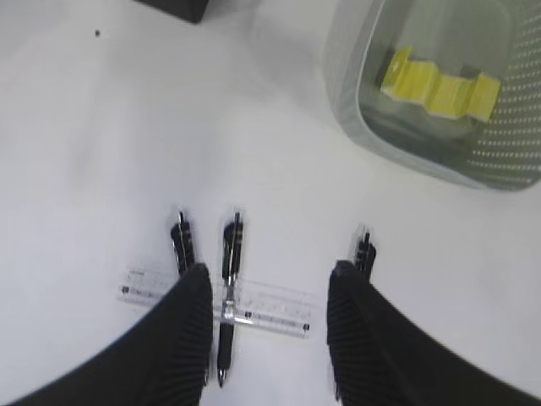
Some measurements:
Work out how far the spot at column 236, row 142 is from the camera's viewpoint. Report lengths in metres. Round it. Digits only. 0.35
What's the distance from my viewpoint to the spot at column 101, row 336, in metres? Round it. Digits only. 0.34
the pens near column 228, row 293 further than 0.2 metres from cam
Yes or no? Yes.
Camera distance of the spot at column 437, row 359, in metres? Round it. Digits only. 0.07
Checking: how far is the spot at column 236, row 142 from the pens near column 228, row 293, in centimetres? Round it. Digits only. 13
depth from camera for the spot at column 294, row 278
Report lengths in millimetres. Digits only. 354
